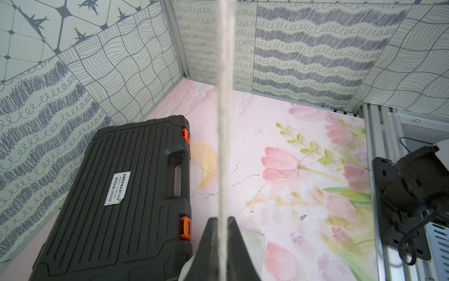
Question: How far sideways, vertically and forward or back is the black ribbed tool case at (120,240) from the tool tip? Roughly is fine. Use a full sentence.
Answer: Getting the fingertips onto the black ribbed tool case at (120,240) requires moving 19 centimetres to the left, 20 centimetres down and 12 centimetres forward.

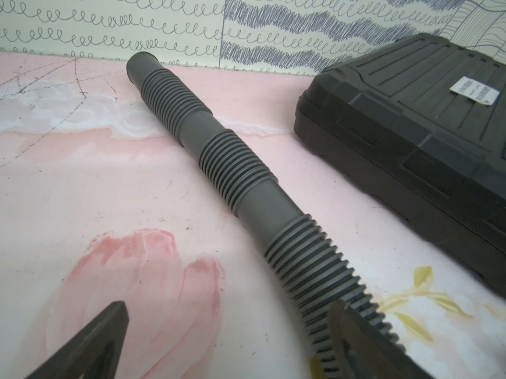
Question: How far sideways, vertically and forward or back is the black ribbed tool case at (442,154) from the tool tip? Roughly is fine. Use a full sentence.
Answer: Getting the fingertips onto the black ribbed tool case at (442,154) requires moving 17 centimetres to the right, 3 centimetres up and 10 centimetres forward.

